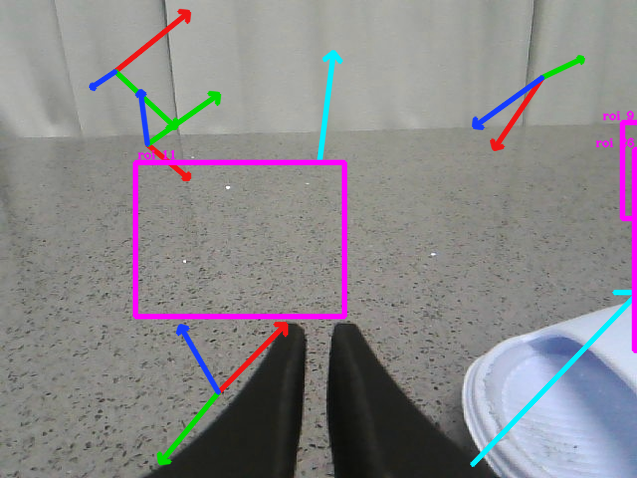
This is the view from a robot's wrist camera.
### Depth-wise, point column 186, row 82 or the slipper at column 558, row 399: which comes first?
The slipper at column 558, row 399.

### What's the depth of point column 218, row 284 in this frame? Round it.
0.30 m.

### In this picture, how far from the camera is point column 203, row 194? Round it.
0.43 m.

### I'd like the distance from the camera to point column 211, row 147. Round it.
0.56 m.

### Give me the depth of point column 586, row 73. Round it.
0.61 m.

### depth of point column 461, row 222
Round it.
0.37 m.

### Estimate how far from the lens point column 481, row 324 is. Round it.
0.26 m.

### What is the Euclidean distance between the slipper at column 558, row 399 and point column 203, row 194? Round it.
0.32 m.

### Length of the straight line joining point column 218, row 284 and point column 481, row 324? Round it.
0.15 m.

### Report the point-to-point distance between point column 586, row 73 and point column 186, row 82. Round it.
0.49 m.

